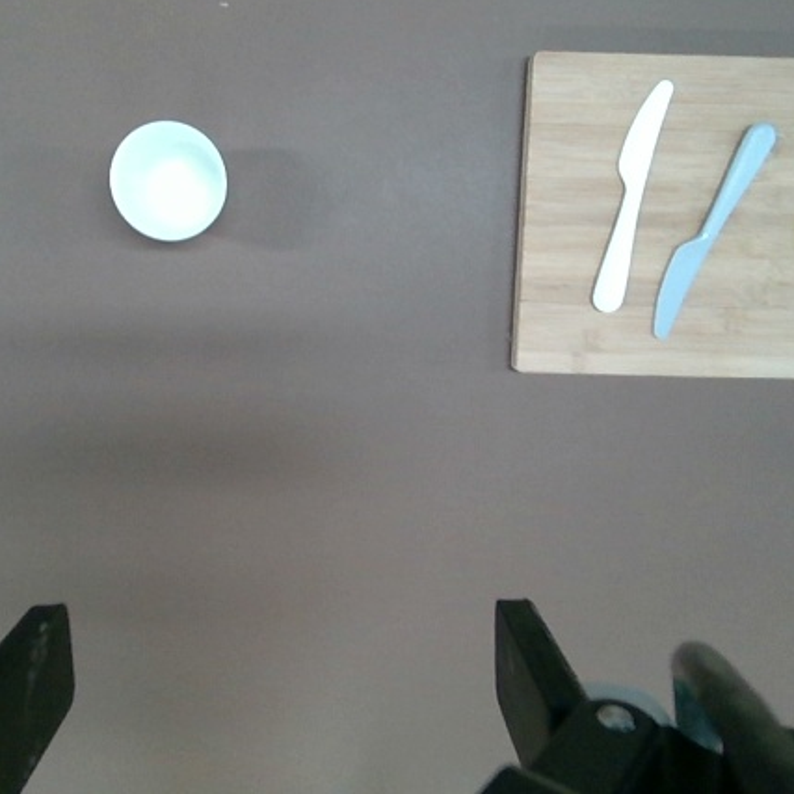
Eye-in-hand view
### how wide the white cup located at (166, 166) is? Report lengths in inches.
3.1 in.

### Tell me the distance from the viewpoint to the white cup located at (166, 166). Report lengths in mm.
526 mm.

